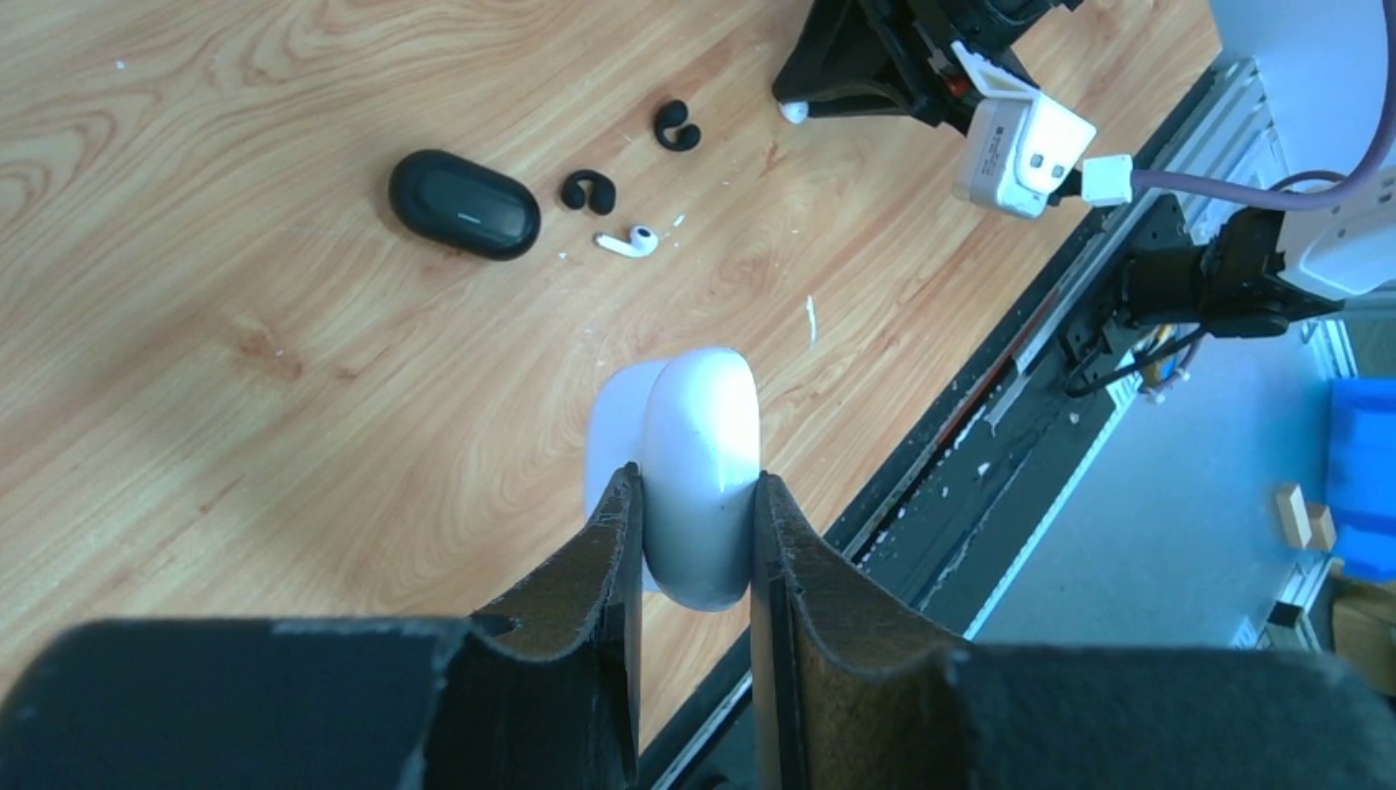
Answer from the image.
Can I get the width of the black charging case? Give it in inches.
1.5 inches.

Distance from camera: which is greater, the black earbud at (603, 190) or the black charging case?
The black earbud.

The black charging case at (458, 201) and the black earbud at (603, 190): distance? Give it in inches.
3.0 inches.

How long is the black charging case please? Give it in inches.
2.6 inches.

